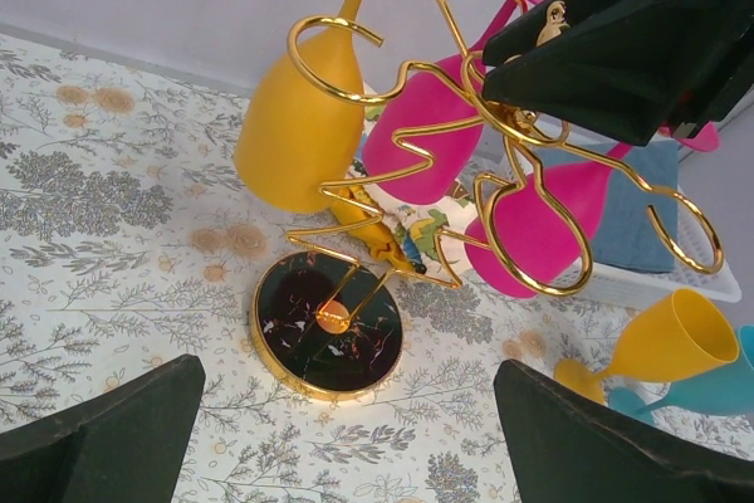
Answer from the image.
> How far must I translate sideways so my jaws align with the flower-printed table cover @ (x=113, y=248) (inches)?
8.4 in left
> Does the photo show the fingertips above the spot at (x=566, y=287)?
no
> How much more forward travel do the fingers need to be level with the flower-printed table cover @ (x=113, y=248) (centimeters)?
24.1 cm
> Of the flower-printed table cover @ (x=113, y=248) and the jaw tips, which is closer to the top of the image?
the flower-printed table cover @ (x=113, y=248)
